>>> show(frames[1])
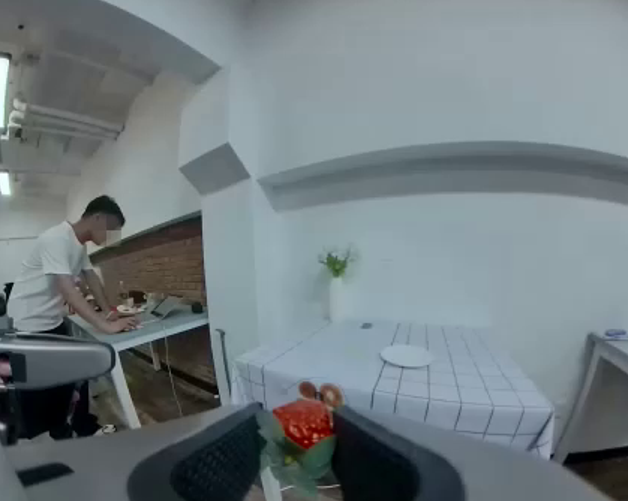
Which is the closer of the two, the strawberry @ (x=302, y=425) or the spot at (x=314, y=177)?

I'd say the strawberry @ (x=302, y=425).

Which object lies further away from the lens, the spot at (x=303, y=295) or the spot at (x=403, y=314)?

The spot at (x=303, y=295), I'd say.

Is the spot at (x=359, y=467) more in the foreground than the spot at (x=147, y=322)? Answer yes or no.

Yes

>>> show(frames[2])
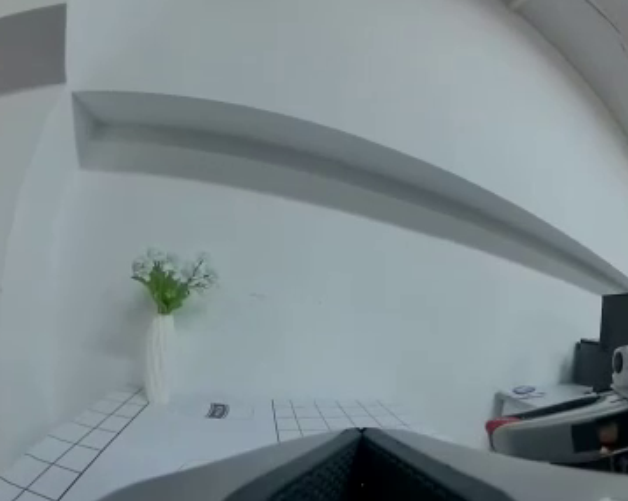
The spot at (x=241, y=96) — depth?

It's about 64 cm away.

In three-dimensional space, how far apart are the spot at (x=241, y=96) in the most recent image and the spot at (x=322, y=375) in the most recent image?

About 77 cm, straight-line.

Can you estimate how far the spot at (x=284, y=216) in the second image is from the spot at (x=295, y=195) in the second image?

7 cm

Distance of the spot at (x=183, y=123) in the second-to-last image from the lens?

The spot at (x=183, y=123) in the second-to-last image sits about 115 cm away.

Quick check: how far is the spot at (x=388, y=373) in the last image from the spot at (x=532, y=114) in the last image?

Around 136 cm, point to point.

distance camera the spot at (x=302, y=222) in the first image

119 cm or so.

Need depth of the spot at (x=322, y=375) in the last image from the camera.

Around 71 cm.

